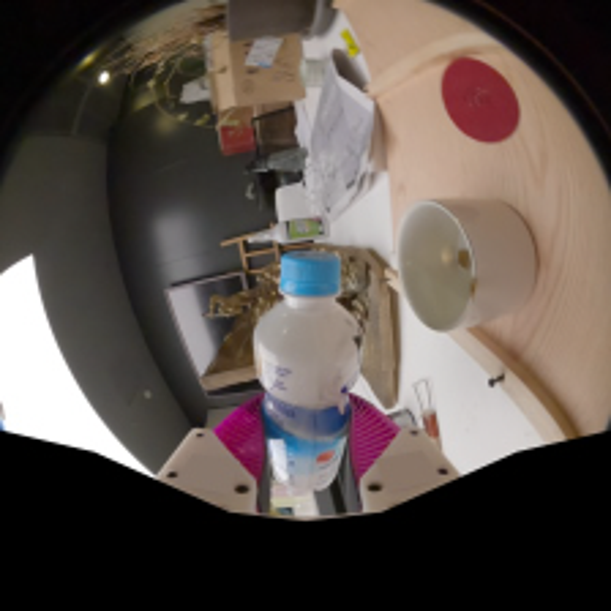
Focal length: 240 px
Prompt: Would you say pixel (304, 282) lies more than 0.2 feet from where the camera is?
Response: Yes.

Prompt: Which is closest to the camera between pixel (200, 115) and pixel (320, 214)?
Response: Pixel (320, 214).

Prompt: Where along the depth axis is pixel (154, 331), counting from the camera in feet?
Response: 7.9 feet.

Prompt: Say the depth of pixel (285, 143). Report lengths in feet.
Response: 5.9 feet.

